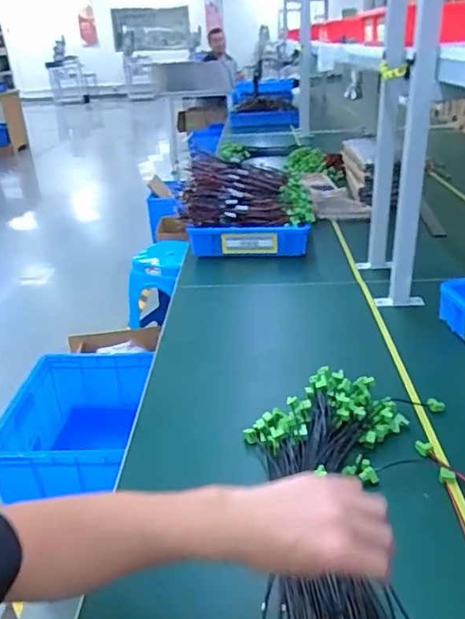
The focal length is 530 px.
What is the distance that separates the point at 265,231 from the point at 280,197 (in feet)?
0.43

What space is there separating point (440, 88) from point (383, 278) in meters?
0.41

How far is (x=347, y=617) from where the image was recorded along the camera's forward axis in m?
0.46

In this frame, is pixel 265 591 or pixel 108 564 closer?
pixel 108 564

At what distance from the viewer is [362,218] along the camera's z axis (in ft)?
4.68

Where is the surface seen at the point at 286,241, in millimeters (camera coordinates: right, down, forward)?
(124, -156, 1230)

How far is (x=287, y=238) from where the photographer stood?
4.030 feet

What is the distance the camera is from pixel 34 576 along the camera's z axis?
409 millimetres

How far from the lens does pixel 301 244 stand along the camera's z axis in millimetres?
1243

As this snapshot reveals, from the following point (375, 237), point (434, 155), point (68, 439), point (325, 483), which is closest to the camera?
point (325, 483)

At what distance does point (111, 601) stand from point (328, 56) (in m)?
1.82

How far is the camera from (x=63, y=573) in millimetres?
414

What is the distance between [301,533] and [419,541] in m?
0.21

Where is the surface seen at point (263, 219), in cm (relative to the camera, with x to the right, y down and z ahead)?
(7.2, -20.9, 123.6)

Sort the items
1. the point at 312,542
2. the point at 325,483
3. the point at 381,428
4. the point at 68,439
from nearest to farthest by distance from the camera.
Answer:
the point at 312,542
the point at 325,483
the point at 381,428
the point at 68,439

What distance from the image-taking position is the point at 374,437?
26.03 inches

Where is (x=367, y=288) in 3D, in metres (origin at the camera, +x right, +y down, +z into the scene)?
(0.281, -0.043, 1.102)

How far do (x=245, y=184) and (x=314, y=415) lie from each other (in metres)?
0.80

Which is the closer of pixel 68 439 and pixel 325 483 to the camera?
pixel 325 483

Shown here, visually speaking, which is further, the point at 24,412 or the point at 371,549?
the point at 24,412

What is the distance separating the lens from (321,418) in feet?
2.25

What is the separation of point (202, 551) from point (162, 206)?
88.69 inches

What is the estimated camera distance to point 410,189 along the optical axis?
969mm
